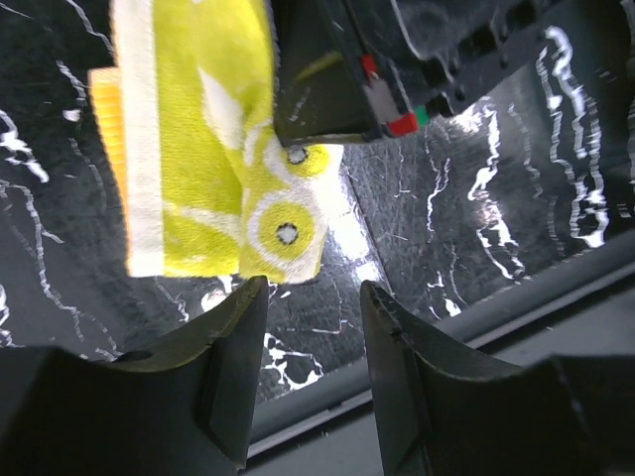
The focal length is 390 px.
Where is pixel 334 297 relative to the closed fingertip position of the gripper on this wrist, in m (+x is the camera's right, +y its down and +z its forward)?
(0.011, 0.014, 0.084)

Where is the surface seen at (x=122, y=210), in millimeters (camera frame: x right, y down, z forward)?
(-102, -16, 200)

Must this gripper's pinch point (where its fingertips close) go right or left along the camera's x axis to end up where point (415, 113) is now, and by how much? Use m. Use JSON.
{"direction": "right", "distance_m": 0.023}

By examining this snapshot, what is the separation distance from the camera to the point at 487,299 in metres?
0.253

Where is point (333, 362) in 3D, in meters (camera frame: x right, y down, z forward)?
(0.009, 0.077, 0.247)

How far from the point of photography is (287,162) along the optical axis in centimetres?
16.7

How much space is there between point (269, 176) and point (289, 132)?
22 mm

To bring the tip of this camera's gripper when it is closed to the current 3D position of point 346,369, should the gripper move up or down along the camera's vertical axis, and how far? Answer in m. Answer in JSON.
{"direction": "down", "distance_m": 0.064}

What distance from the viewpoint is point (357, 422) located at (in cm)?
26.3

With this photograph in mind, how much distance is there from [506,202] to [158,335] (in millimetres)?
221

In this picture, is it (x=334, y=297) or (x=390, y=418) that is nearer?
(x=390, y=418)

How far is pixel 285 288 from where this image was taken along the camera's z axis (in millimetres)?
227

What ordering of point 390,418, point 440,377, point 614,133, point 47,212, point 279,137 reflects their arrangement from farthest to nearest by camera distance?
point 614,133 → point 47,212 → point 279,137 → point 390,418 → point 440,377

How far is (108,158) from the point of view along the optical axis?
0.191 meters

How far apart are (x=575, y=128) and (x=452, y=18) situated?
0.200 metres

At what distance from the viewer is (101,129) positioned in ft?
0.561

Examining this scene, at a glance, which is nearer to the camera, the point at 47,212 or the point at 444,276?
the point at 47,212

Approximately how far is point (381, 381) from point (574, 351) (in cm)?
23.4

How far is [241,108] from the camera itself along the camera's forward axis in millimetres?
165

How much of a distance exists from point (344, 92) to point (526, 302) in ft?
0.704

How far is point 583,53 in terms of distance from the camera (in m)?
0.215

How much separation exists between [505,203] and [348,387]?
0.154 m

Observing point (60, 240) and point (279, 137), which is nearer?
point (279, 137)

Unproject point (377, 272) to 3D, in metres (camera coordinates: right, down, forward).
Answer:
(0.035, 0.018, 0.233)

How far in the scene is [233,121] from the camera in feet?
0.557

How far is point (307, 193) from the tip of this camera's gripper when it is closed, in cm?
4.6

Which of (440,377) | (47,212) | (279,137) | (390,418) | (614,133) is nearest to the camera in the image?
(440,377)
